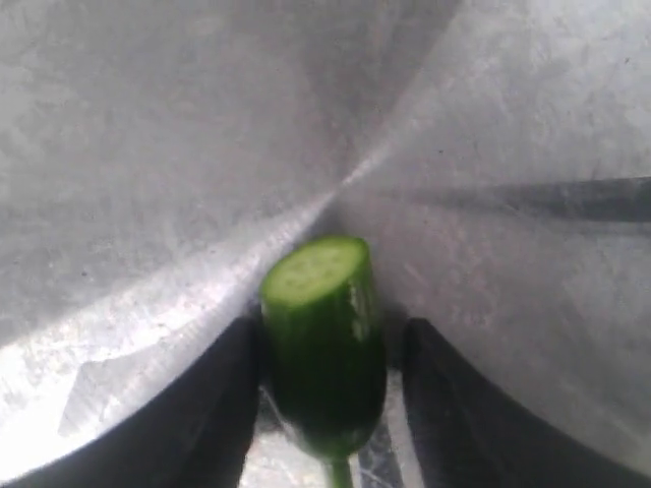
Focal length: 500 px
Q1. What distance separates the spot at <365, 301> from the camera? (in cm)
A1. 10.8 cm

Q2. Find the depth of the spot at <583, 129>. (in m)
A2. 0.132 m

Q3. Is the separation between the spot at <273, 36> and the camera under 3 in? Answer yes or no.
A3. no

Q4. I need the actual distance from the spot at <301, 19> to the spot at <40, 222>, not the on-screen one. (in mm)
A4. 81 mm

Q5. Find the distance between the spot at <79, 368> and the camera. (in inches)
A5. 4.7 in

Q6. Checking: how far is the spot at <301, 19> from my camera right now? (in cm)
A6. 12.8 cm

